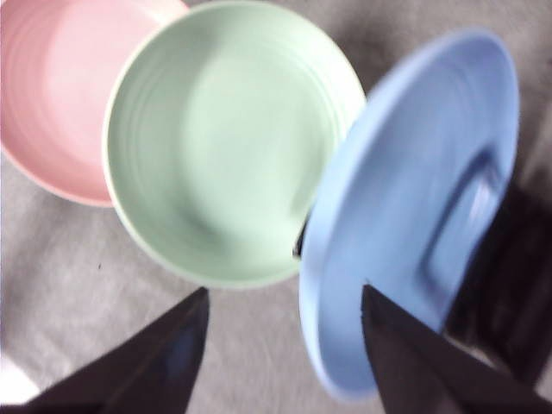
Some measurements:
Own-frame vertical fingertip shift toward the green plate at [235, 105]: up
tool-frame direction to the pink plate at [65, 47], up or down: up
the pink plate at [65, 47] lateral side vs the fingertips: left
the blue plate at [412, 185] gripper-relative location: right: 73mm, up: 3mm and forward: 106mm
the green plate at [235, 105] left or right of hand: left
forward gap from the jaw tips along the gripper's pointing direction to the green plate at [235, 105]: 191mm
